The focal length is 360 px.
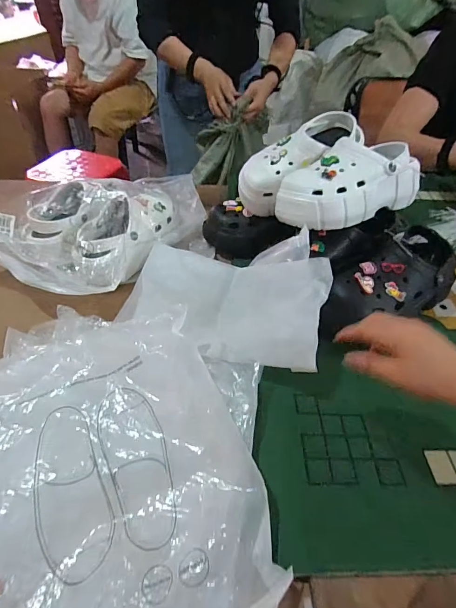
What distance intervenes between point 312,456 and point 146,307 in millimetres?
333

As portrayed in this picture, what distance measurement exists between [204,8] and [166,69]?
0.672ft

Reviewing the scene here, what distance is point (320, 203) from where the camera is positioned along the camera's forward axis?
1.833 feet

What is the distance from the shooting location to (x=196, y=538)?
1.201ft

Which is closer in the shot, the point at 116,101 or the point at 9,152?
the point at 116,101

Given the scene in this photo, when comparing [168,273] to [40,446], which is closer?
[40,446]

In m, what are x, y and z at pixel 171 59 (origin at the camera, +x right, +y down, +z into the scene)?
(-0.166, -0.715, 1.065)

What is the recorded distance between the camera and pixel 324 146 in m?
0.613

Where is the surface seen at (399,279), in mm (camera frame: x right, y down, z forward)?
(265, -39, 563)

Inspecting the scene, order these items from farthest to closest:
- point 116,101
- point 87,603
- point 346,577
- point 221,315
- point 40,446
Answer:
point 116,101
point 221,315
point 40,446
point 346,577
point 87,603

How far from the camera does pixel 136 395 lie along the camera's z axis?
464mm

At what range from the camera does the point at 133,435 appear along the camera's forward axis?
435 mm

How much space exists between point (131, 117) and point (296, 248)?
1822 mm

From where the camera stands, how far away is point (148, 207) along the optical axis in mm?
702

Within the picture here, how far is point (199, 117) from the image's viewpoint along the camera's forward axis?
4.144 ft

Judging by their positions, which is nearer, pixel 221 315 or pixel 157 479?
pixel 157 479

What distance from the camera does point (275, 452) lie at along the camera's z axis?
1.483 ft

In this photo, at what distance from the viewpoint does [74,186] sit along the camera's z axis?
0.688 metres

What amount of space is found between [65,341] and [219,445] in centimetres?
25.6

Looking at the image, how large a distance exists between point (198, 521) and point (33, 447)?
0.207m

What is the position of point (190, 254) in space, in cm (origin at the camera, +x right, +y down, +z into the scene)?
(-6.5, -8.4, 62.1)

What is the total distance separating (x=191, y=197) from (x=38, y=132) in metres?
1.808

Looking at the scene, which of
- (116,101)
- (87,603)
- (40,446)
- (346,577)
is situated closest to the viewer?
(87,603)
